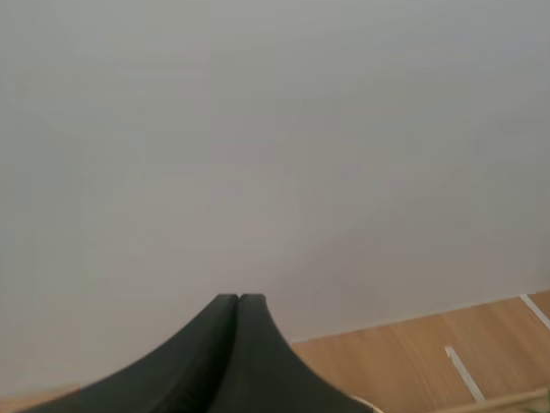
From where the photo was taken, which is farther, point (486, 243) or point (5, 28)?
point (486, 243)

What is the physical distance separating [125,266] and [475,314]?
0.506 metres

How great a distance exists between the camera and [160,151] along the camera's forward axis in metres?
0.348

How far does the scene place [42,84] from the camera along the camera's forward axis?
0.298 metres

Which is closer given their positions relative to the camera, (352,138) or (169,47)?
(169,47)

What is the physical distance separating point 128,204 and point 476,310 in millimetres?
526

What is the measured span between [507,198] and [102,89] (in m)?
0.453

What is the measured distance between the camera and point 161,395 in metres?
0.060

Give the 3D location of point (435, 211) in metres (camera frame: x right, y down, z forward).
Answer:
(0.188, 0.005, 0.459)

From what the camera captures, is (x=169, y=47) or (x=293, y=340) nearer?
(x=169, y=47)

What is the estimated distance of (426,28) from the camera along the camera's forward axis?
0.320 meters

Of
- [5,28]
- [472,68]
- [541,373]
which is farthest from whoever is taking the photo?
[541,373]

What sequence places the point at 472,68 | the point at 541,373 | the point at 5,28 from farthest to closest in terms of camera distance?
the point at 541,373 > the point at 472,68 > the point at 5,28

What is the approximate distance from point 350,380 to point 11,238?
0.428 meters

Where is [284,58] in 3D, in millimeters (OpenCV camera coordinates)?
(7, -118, 316)

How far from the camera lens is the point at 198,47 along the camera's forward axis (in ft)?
0.984

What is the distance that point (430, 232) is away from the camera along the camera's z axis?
0.482m

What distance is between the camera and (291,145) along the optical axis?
368 millimetres

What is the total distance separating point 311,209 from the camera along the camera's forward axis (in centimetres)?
42.1

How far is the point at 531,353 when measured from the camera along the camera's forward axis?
1.749 feet

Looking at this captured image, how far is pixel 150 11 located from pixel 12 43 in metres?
0.099

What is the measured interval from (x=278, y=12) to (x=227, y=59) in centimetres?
5.1

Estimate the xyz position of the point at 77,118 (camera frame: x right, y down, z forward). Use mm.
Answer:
(-157, -70, 318)
